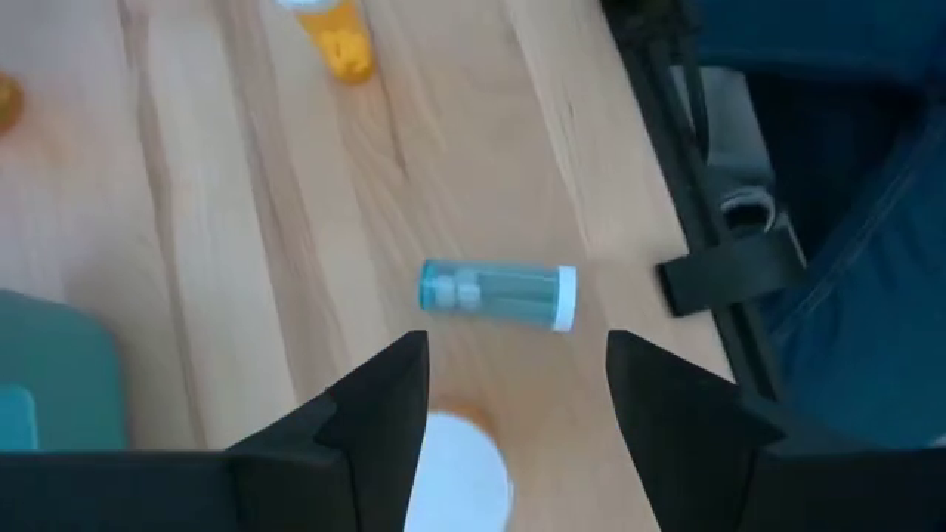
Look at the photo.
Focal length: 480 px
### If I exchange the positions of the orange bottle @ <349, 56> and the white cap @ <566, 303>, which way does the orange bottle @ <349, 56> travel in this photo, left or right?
Right.

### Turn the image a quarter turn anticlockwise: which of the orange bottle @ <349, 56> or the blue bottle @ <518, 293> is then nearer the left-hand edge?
The orange bottle.

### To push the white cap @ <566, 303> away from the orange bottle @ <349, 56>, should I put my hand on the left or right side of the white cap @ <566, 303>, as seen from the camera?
Left.

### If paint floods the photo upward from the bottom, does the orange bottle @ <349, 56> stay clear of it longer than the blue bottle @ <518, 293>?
Yes.

